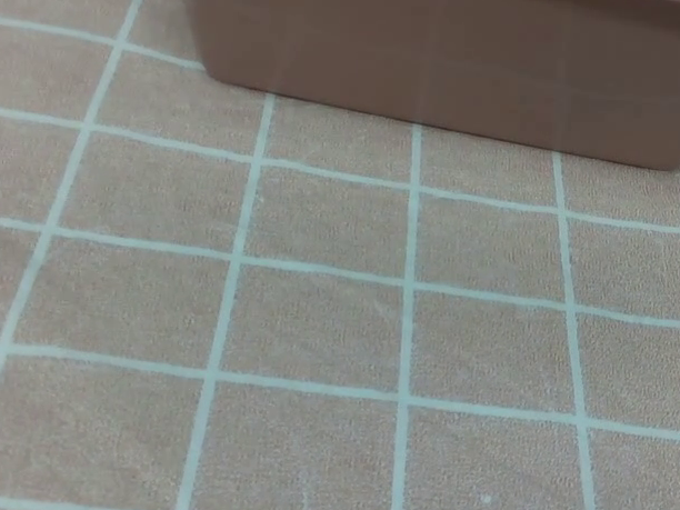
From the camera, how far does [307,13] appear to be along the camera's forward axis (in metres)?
0.288

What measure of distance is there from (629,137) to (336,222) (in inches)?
4.00

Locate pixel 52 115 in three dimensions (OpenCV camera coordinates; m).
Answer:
(-0.082, -0.040, 0.305)

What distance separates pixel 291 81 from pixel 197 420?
0.395ft

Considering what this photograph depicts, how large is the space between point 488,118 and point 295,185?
0.067 metres

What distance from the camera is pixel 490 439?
0.825ft

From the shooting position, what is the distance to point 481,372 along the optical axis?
265mm

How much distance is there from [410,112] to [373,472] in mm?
128

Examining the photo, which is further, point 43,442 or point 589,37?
point 589,37

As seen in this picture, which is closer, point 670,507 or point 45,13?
point 670,507

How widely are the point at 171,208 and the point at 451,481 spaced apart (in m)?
0.110

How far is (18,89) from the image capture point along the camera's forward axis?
31.0cm

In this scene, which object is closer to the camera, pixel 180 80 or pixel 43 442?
pixel 43 442

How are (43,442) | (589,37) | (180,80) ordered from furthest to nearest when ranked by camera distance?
(180,80) > (589,37) > (43,442)

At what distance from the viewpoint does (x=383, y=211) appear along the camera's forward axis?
30.0cm

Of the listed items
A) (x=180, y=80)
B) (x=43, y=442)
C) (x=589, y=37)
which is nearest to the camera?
(x=43, y=442)

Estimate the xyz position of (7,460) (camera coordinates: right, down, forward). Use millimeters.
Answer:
(-72, 45, 232)

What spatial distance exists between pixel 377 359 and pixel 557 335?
53 mm

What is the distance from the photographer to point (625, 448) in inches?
10.03

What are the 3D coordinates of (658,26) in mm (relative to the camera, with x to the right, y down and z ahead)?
(87, -63, 269)

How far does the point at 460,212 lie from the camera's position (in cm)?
30.5

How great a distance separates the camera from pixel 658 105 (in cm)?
30.0

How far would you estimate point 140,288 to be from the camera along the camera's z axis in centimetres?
26.8
